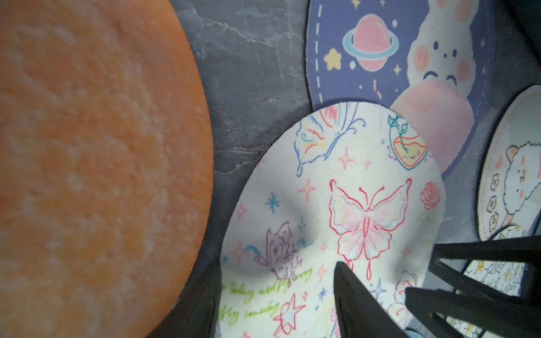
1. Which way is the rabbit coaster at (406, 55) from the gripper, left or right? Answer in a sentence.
The rabbit coaster at (406, 55) is positioned to the gripper's right.
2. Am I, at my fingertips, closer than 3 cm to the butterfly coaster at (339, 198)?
no
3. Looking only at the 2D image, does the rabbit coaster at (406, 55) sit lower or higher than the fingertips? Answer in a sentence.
In the 2D image, the rabbit coaster at (406, 55) appears higher than the fingertips.
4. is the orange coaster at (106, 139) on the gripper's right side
no
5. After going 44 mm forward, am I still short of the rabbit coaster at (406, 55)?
yes
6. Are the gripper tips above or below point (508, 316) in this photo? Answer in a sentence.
In the photo, the gripper tips are above point (508, 316).
